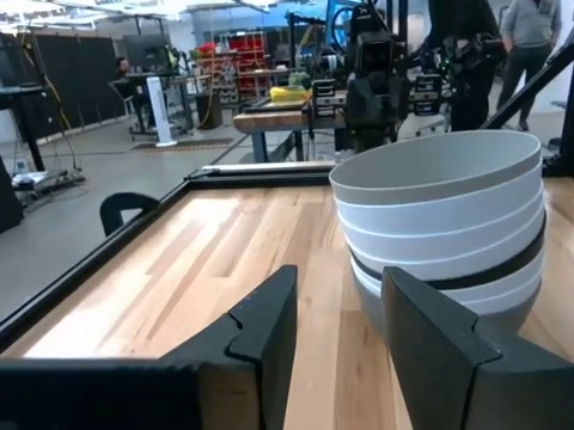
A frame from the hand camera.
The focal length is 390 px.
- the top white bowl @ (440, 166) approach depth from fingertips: 26.1 cm.
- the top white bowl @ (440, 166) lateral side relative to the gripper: Right.
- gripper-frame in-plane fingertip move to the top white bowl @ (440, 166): Right 11.0 cm; down 2.3 cm.
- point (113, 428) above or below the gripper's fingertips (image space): Below.
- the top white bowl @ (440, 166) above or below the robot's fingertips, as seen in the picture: Above.
